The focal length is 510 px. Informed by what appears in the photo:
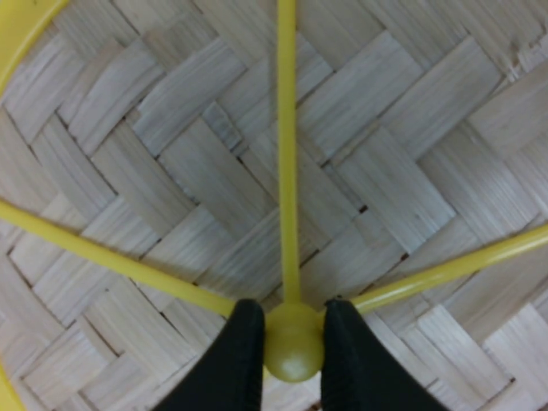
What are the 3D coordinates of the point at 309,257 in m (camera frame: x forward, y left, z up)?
(0.125, -0.009, -0.013)

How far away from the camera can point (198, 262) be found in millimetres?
125

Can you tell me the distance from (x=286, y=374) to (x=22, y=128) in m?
0.085

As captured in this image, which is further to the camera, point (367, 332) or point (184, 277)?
point (184, 277)

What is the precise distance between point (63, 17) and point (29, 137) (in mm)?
29

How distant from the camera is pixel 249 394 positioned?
0.273ft

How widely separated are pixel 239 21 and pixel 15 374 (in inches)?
4.16

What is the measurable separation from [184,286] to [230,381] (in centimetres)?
4.7

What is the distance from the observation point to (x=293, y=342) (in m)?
0.106

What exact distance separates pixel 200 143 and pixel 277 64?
26 millimetres

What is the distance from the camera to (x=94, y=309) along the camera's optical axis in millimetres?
130

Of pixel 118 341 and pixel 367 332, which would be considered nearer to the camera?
pixel 367 332

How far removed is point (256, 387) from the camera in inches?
3.72

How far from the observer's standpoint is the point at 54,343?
0.440 feet

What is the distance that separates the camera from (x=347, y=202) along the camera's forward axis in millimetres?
122

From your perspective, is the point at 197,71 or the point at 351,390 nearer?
the point at 351,390

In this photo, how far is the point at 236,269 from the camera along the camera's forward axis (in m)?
0.125

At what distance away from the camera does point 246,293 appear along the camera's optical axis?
0.126m

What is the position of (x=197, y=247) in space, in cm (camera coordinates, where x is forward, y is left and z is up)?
(12.4, 1.8, -1.0)

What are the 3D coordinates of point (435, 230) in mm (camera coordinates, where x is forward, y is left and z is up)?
(120, -38, -6)

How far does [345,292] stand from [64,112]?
0.262 feet
